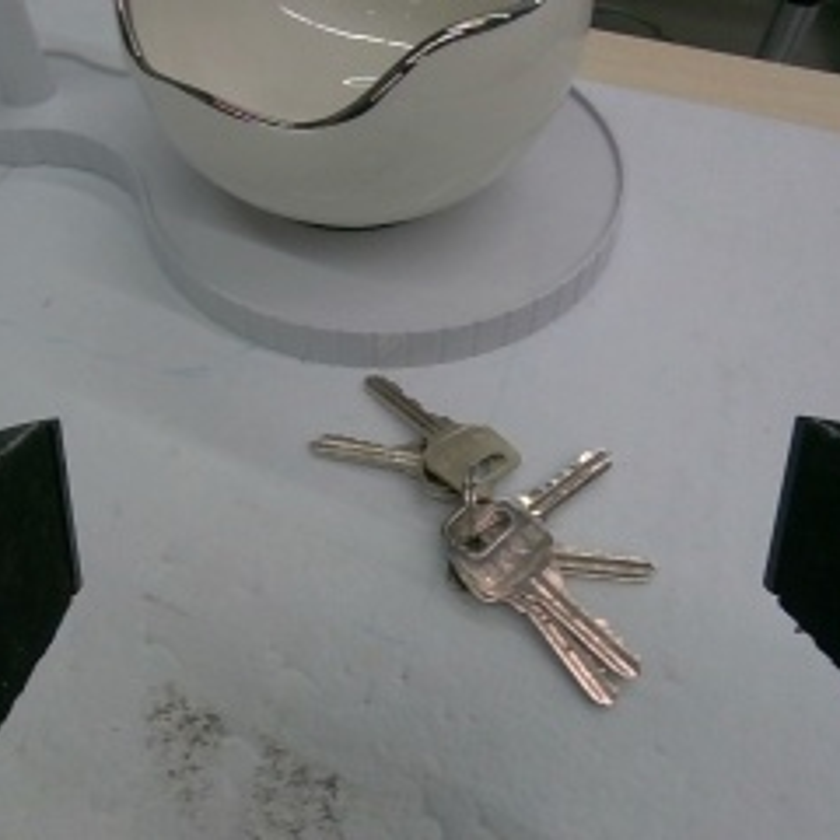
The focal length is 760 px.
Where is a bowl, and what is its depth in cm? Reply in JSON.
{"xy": [351, 110], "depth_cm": 18.1}
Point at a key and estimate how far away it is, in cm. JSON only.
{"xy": [467, 446], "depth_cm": 20.8}
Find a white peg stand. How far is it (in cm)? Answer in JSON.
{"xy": [428, 288], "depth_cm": 23.1}
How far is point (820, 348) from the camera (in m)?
0.234
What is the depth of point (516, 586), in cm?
18.6
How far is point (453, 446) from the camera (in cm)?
20.8
